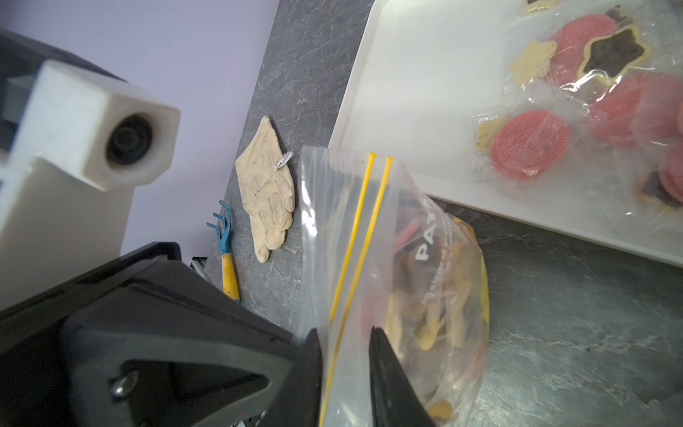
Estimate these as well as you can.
Q1. Should a planner that only sees the left half of the picture be able to grasp the yellow handle at [228, 279]? Return JSON.
A1. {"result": "yes"}

Q2. If the image were displayed upside down on a monitor, which of the yellow handle at [228, 279] or the beige fabric glove at [266, 185] would a viewer see further up the screen? Return JSON.
A2. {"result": "the yellow handle"}

